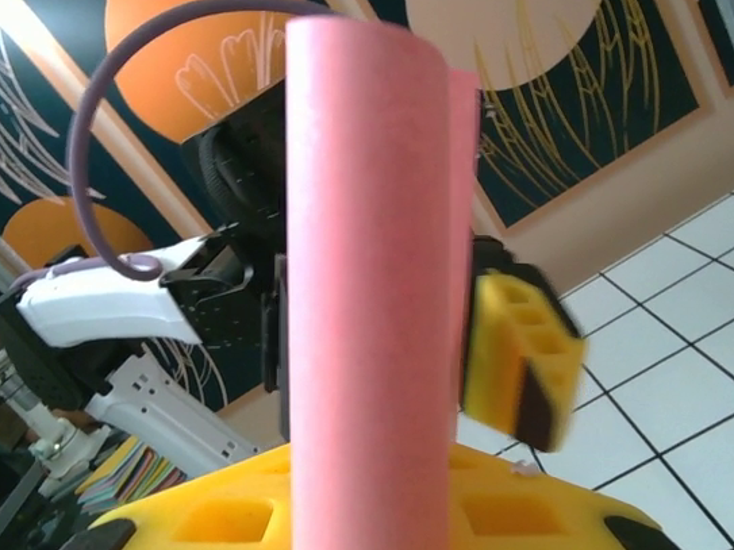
- Give the depth of pixel (168, 435) relative to the camera.
- roughly 48.4 cm
- Give the depth of the paper at pixel (369, 275) relative to the camera.
- roughly 5.3 cm
- Give the depth of pixel (264, 72) relative to the camera.
- roughly 68.2 cm
- Give the depth of pixel (38, 215) relative to the camera.
- roughly 73.3 cm
